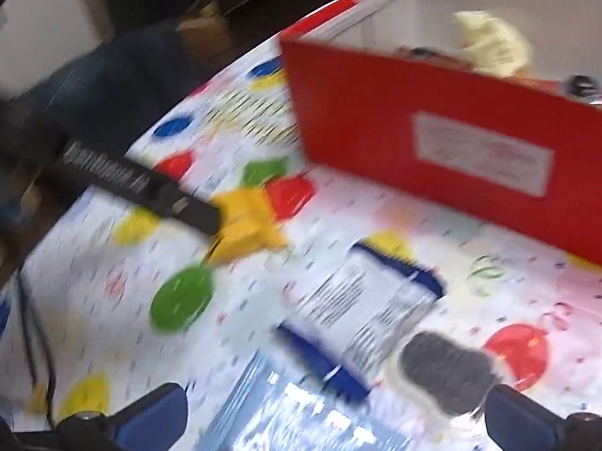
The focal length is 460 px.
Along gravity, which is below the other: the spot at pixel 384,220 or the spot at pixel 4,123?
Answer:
the spot at pixel 384,220
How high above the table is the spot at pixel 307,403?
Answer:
1.7 cm
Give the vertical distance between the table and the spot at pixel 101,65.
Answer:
2.6 cm
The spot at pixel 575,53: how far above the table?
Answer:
3.8 cm
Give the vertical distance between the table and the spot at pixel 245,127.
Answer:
0.0 cm
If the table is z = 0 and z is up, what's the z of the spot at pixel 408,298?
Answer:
1.6 cm
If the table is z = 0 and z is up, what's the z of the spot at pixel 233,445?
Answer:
2.0 cm
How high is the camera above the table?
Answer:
21.9 cm
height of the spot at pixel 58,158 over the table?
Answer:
14.8 cm
